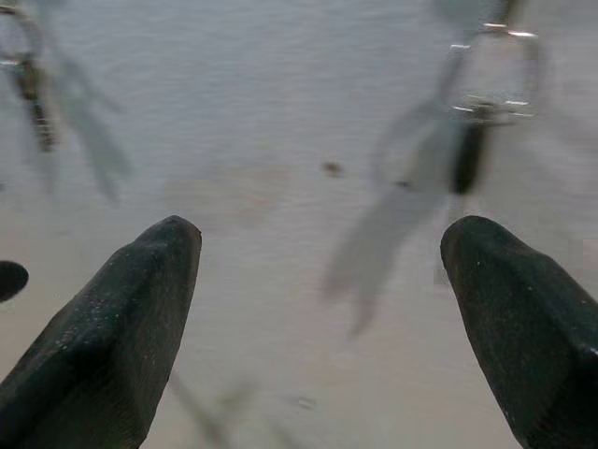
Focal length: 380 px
Operator: How much more depth does point (82, 32) have than point (363, 122) in inches? Roughly is fine.
Robot: Approximately 1 inch.
Operator: depth of point (216, 58)
(in inches) Roughly is fine.
Robot: Approximately 7 inches.
Operator: point (426, 40) or point (96, 91) nearer to camera
Robot: Point (426, 40).
